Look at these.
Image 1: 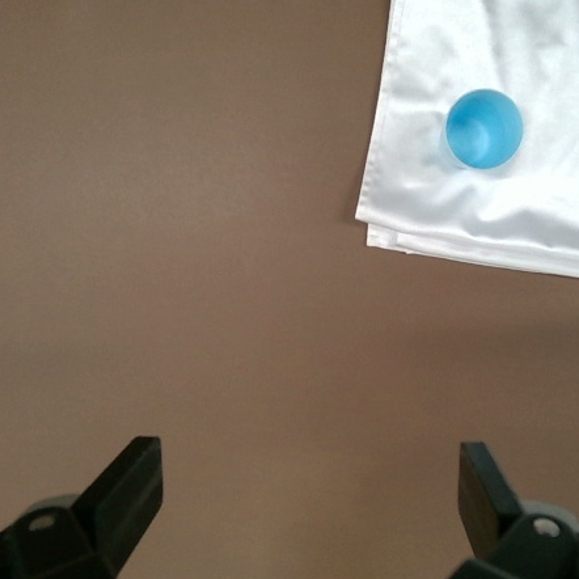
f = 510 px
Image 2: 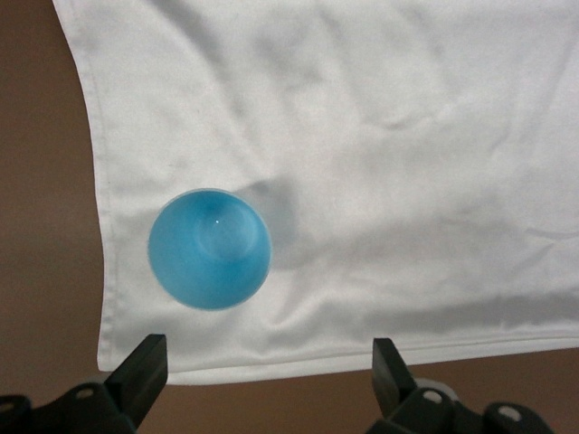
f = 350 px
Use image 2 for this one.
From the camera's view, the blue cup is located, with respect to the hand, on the left.
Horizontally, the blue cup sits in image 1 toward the right.
